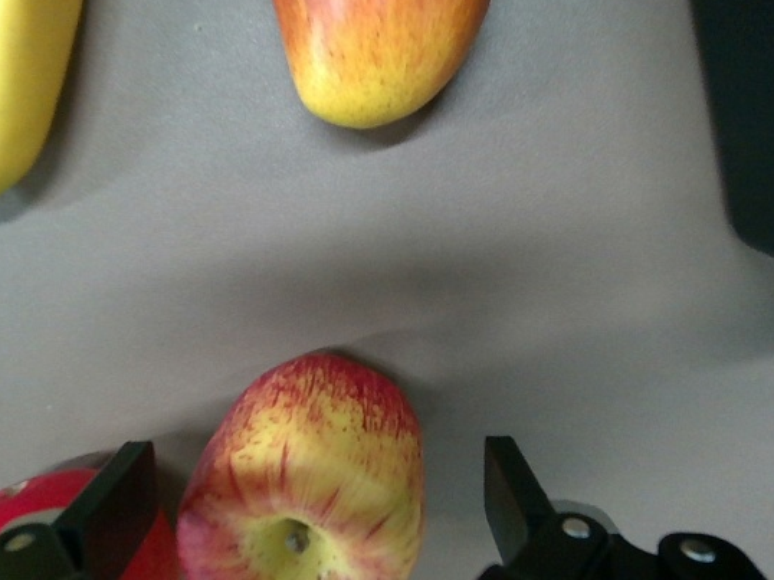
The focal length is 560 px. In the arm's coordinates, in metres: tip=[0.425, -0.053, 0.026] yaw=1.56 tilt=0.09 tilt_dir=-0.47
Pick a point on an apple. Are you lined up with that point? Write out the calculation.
Apple: at (304, 490)
Where the gripper would land: (323, 451)
Offset right in the image ≈ -0.002 m
Offset up in the image ≈ 0.007 m (measured parallel to the ground, though from here the point appears below the landing spot)
Image right, in the arm's axes = (cos(yaw), sin(yaw)) = (cos(1.56), sin(1.56)) = (0.011, 1.000)
Image up, in the arm's axes = (-sin(yaw), cos(yaw)) = (-1.000, 0.011)
Move = offset right · image right + offset up · image up = -0.002 · (0.011, 1.000) + 0.007 · (-1.000, 0.011) = (-0.007, -0.002) m
Goal = tip + move = (0.425, -0.053) + (-0.007, -0.002) = (0.418, -0.055) m
Length of the move = √((-0.007)² + (-0.002)²) = 0.007 m
Lined up (within 0.02 m)? 0.007 < 0.02, so yes
